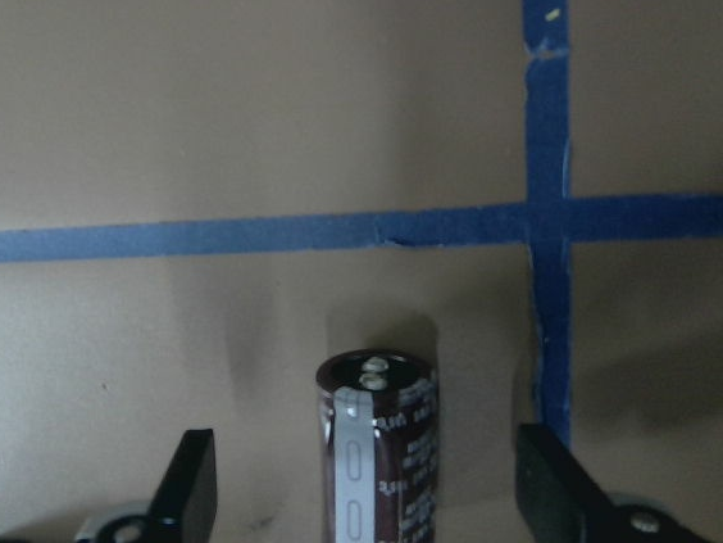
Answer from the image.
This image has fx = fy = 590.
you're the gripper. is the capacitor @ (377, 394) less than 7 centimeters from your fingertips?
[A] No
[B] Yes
[B] Yes
